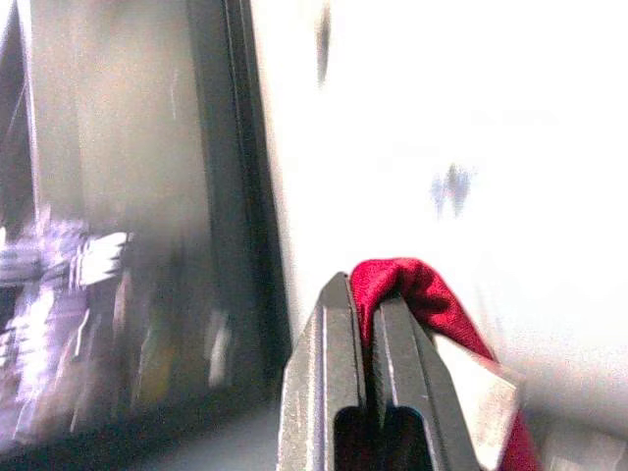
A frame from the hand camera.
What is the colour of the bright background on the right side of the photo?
White
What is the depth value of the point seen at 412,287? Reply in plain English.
The point seen at 412,287 lies at roughly 9.4 centimeters from the camera.
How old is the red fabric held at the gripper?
The age of the red fabric cannot be determined from the photo.
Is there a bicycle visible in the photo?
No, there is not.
